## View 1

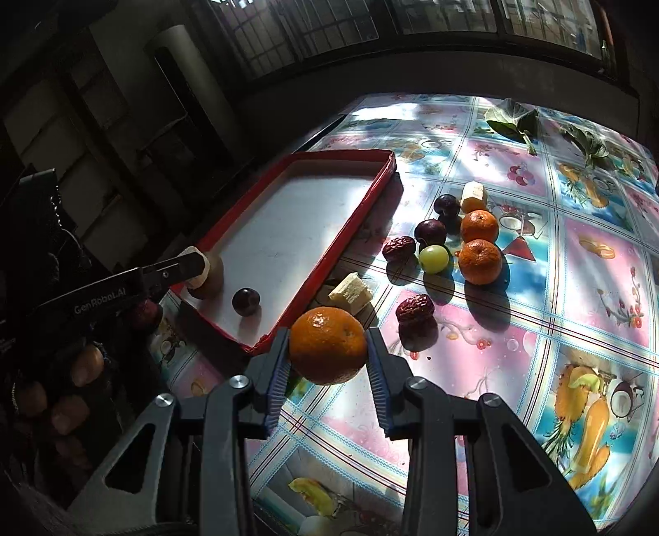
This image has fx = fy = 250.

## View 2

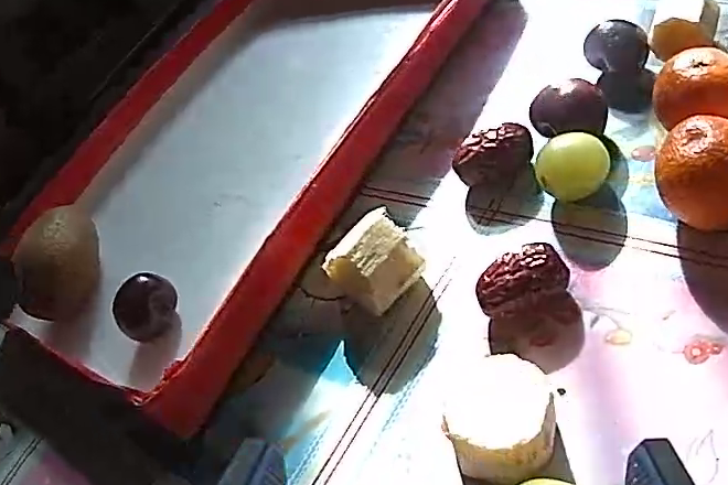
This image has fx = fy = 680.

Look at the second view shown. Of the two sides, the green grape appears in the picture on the right.
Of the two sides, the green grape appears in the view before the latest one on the right.
